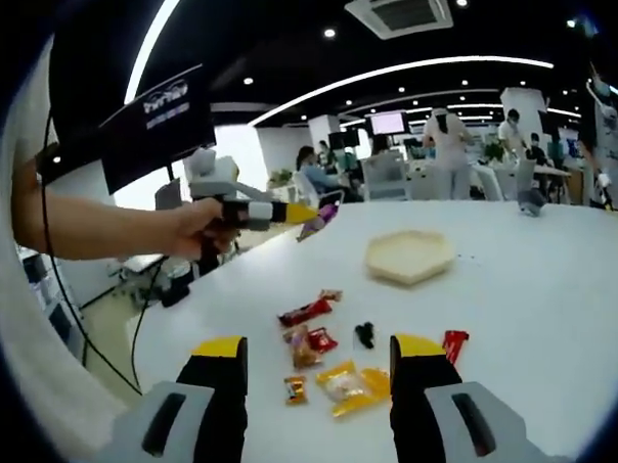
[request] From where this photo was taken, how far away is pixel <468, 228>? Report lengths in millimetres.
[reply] 527 mm
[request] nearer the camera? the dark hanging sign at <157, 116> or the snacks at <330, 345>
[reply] The snacks
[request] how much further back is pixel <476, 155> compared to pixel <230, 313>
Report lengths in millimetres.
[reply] 1888 mm
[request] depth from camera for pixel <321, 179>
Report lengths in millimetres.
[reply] 2455 mm
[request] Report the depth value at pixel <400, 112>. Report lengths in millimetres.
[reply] 2459 mm
